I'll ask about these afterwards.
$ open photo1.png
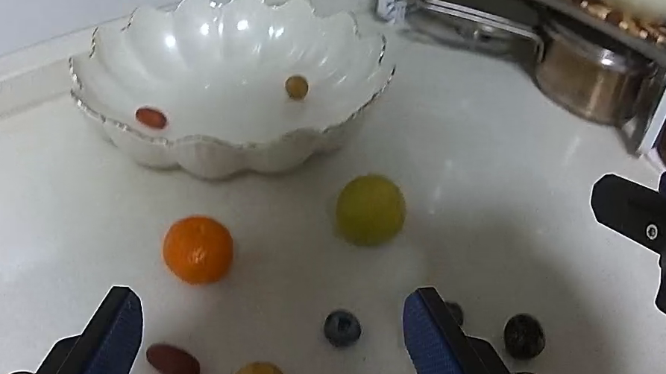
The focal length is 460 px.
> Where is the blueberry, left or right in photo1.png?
right
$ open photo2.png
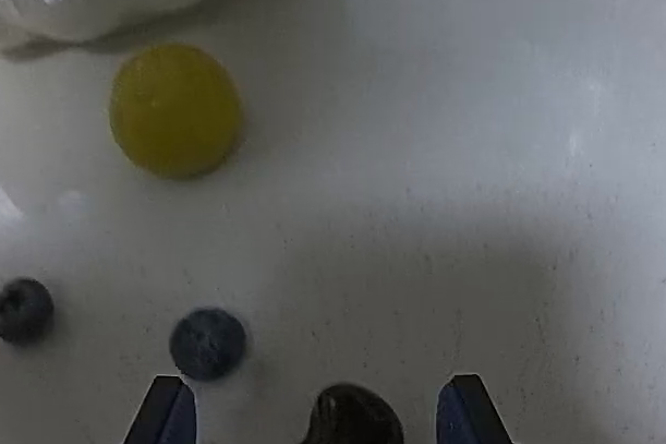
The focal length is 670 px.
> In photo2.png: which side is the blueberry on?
left
